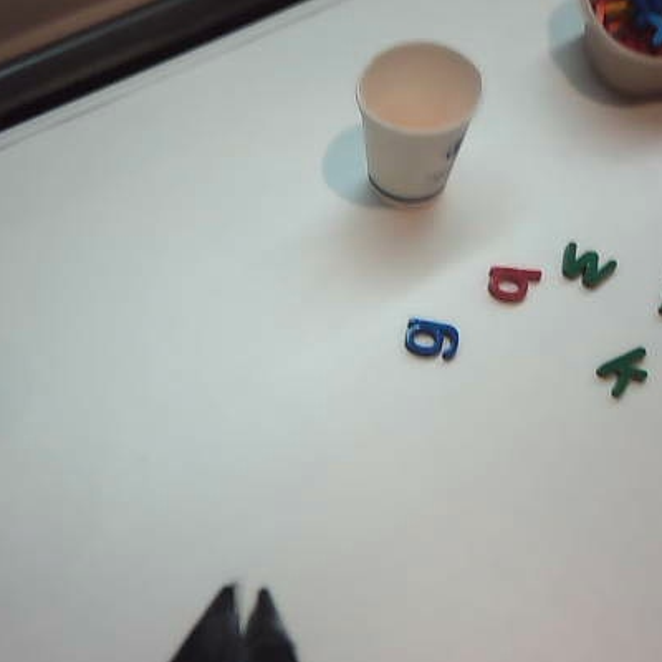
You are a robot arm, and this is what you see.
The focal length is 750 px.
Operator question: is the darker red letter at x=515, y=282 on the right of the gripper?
Yes.

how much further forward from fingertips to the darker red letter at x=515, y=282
0.363 m.

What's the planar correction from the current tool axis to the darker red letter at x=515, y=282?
0.132 m right / 0.131 m down.

